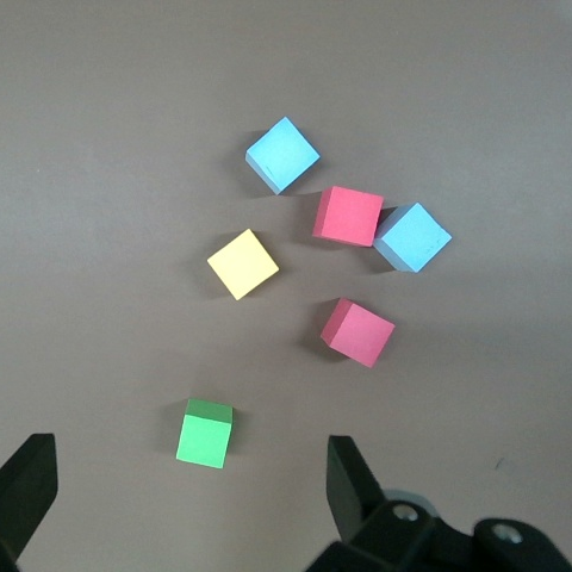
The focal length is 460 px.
With the gripper as reference, the red block at 348,213 sits to the right.
Measured along the approach axis, the fingertips are short of the green block at 207,423 by 395 mm.
In the photo, the blue block at 281,155 is found to the right of the gripper.
The camera is separated from the yellow block at 242,265 by 546 mm.
The gap from the gripper tips to the red foam cube at 355,333 is around 425 mm.
